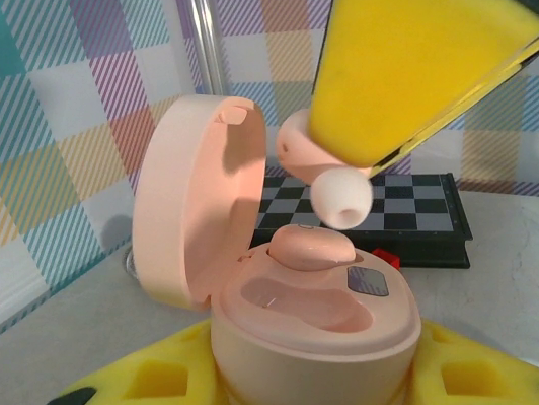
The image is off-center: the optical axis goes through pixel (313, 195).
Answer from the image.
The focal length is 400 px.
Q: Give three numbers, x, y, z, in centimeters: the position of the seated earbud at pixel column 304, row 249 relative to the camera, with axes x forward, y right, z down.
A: (8.6, -0.2, 1.2)
